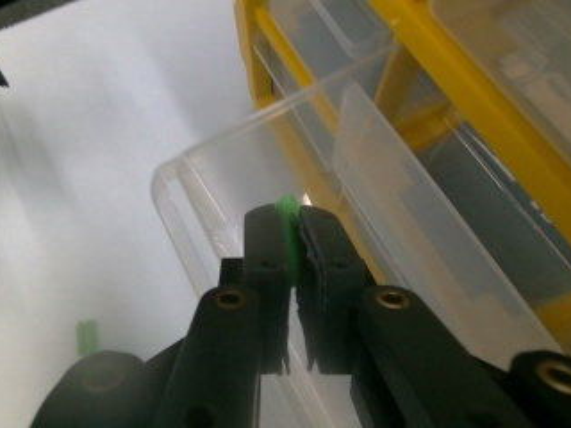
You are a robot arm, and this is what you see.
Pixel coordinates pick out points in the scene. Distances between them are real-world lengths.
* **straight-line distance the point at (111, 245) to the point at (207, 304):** 28.6 cm.
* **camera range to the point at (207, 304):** 6.7 cm.
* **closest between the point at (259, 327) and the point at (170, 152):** The point at (259, 327).
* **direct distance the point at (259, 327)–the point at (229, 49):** 37.4 cm.
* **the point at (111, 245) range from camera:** 32.0 cm.
